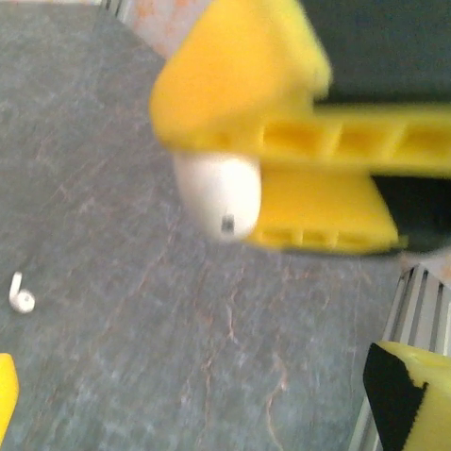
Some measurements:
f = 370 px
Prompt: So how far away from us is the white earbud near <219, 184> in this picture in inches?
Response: 3

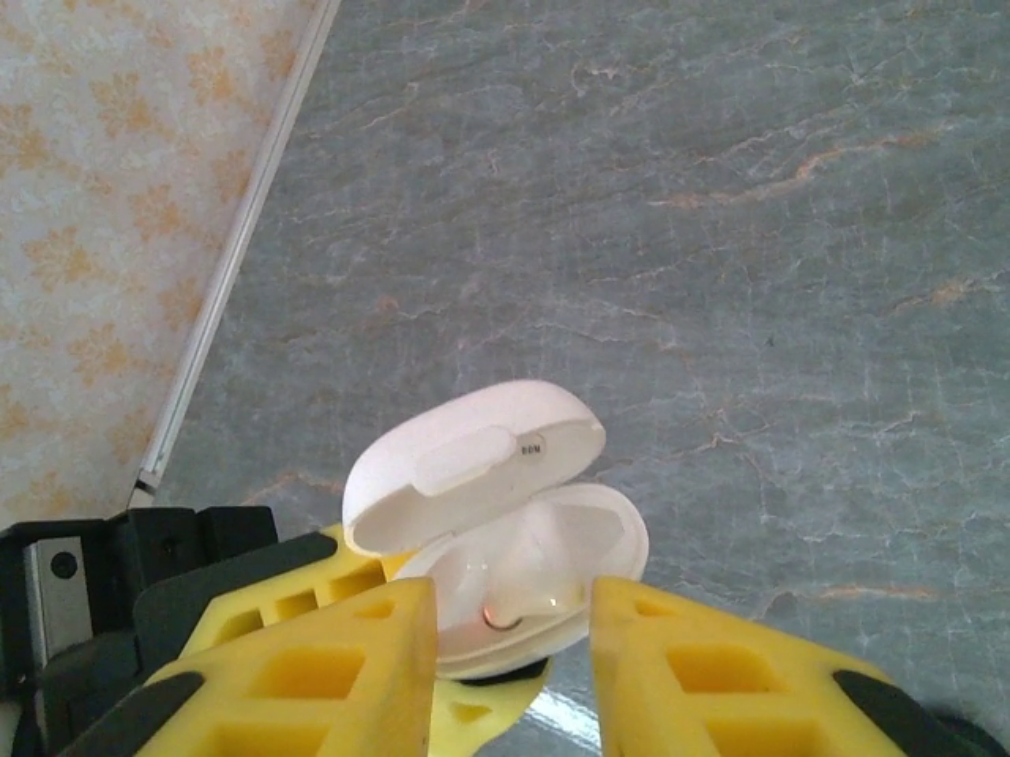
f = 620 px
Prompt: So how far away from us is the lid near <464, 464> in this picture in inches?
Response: 4

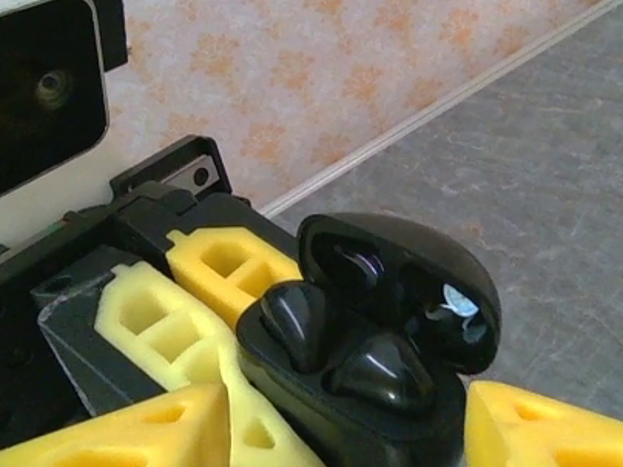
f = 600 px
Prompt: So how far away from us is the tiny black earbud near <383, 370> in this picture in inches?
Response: 4

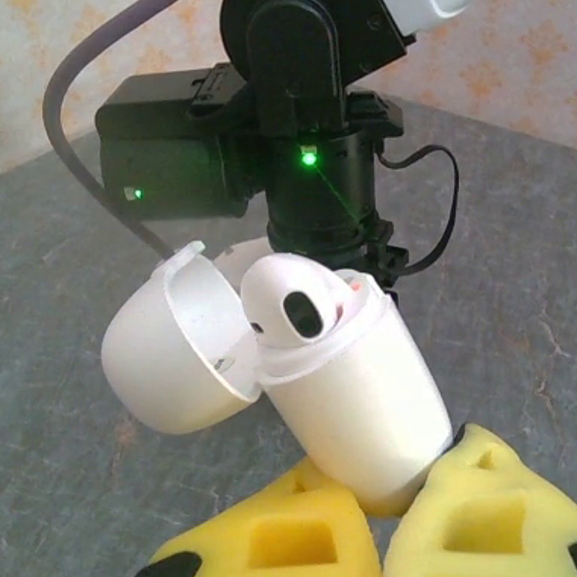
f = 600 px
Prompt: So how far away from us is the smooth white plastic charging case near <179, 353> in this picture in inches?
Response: 3

